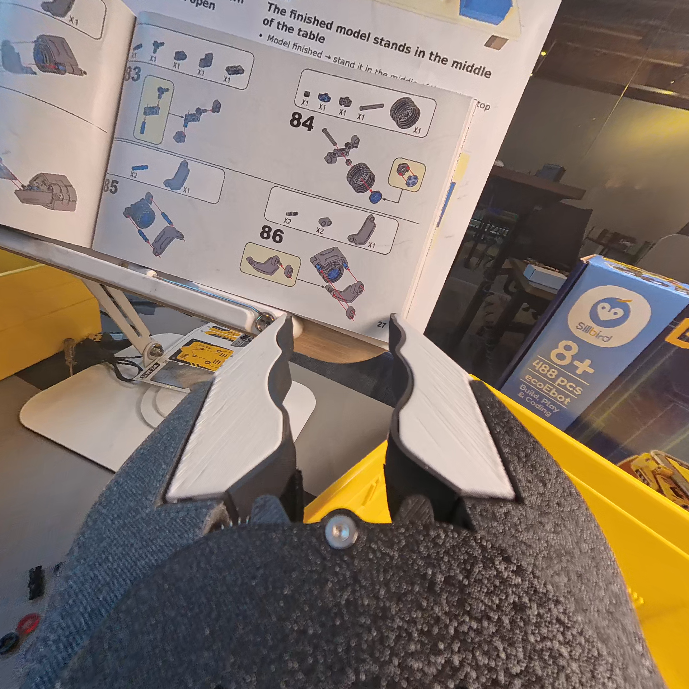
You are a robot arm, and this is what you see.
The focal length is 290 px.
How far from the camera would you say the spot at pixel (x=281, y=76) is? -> 15.2 centimeters
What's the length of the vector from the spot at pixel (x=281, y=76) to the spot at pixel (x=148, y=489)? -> 19.4 centimeters
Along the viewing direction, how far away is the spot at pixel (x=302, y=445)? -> 28.8 centimeters
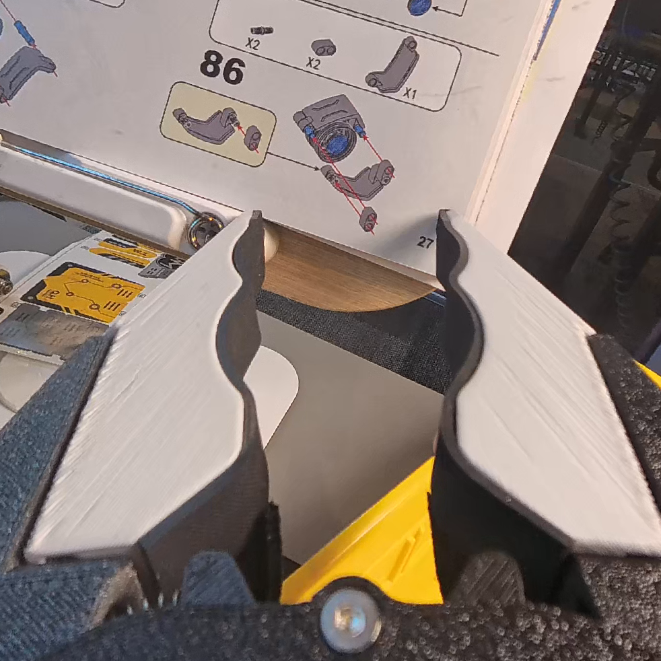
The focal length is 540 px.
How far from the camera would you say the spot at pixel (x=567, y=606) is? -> 6.5 centimeters
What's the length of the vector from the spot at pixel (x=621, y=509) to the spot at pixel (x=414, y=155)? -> 11.0 centimeters
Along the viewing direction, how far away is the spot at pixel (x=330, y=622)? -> 5.5 centimeters
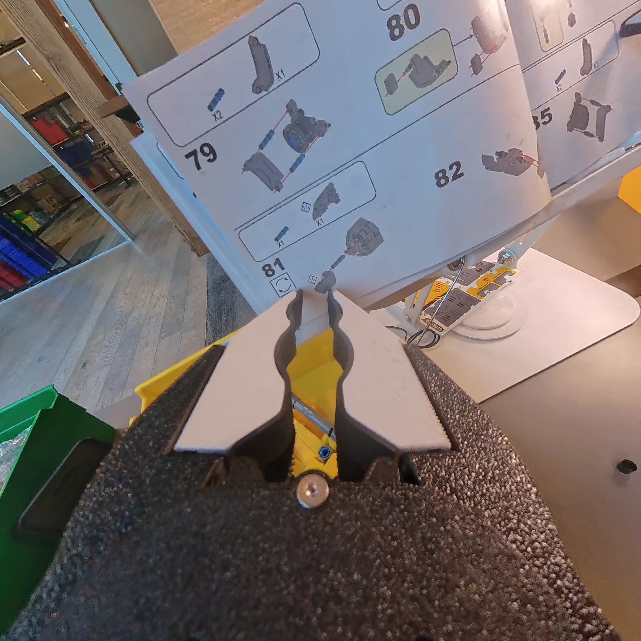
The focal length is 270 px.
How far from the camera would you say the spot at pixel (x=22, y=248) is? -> 330.0 centimeters
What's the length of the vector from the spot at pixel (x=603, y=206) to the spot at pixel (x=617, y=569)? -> 40.1 centimeters
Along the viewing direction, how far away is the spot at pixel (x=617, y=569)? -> 16.5 centimeters
